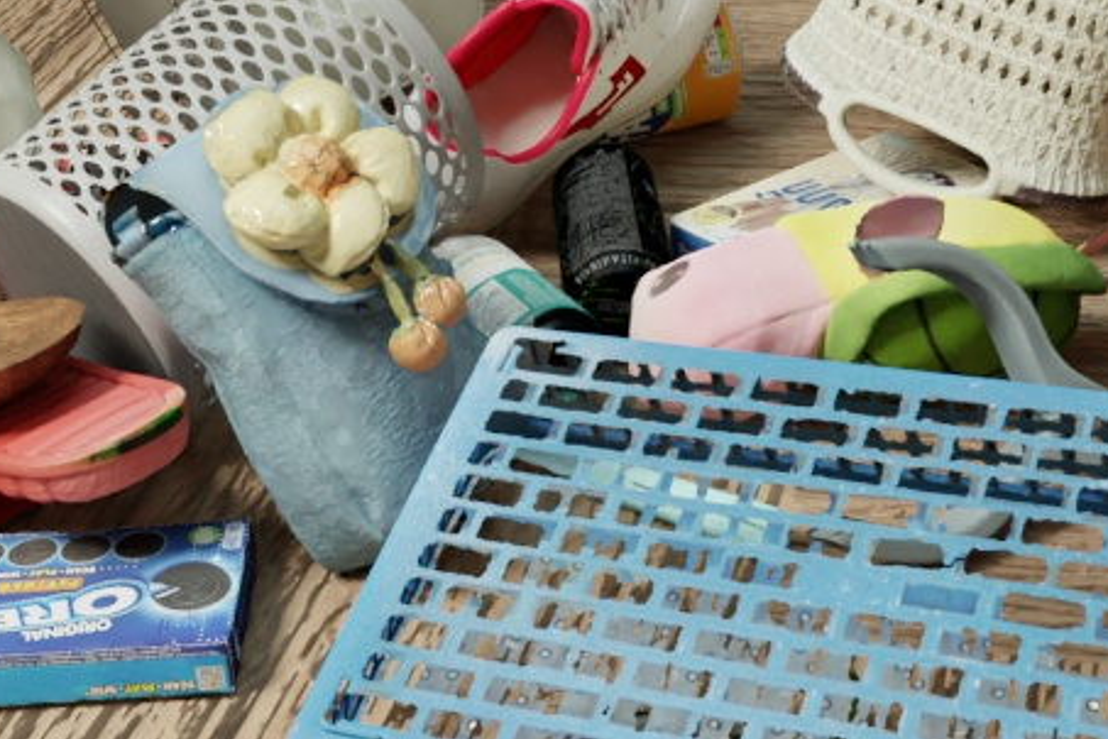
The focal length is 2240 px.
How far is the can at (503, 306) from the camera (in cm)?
101.2
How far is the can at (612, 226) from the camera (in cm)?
107.0
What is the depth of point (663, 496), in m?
0.916
